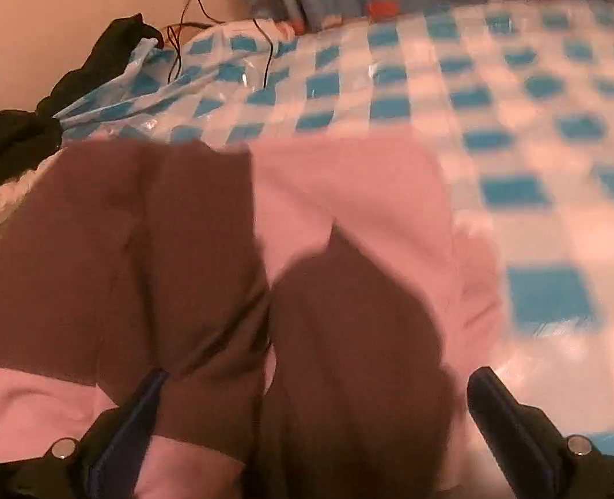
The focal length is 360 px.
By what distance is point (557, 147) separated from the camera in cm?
28.4

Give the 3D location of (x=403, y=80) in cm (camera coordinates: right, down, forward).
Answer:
(14.8, -26.8, 50.1)

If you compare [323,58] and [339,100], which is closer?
[339,100]

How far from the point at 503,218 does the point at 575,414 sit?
16.0cm

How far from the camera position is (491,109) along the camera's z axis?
37.8 centimetres

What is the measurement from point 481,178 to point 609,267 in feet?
0.47

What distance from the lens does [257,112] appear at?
588 millimetres

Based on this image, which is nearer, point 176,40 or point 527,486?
point 527,486

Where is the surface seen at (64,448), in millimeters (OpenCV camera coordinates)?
(-59, 46, 60)

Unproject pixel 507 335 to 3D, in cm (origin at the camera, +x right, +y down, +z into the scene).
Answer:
(11.1, 4.7, 17.1)

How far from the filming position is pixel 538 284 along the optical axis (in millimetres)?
187

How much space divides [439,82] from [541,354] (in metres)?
0.45

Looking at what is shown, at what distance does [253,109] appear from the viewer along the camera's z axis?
596 mm

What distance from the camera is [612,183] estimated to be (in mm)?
220

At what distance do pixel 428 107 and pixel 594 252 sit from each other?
313 mm

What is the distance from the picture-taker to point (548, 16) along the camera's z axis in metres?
0.45

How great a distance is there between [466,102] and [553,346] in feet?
1.19

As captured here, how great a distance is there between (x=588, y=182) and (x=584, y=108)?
0.17 m

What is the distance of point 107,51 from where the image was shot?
0.58 m

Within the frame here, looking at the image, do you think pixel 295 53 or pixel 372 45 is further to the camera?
pixel 295 53

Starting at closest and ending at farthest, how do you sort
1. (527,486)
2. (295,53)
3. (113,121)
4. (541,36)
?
1. (527,486)
2. (541,36)
3. (113,121)
4. (295,53)

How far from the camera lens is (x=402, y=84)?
0.50 meters

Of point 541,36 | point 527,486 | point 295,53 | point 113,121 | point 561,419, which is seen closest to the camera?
point 527,486
